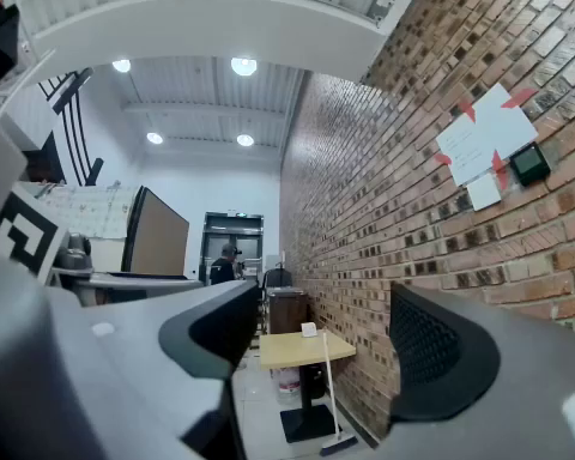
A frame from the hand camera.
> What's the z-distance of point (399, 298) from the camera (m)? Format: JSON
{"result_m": 0.08}
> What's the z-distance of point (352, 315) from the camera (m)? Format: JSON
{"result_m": 1.12}
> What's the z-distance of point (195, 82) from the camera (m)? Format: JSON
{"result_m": 3.61}
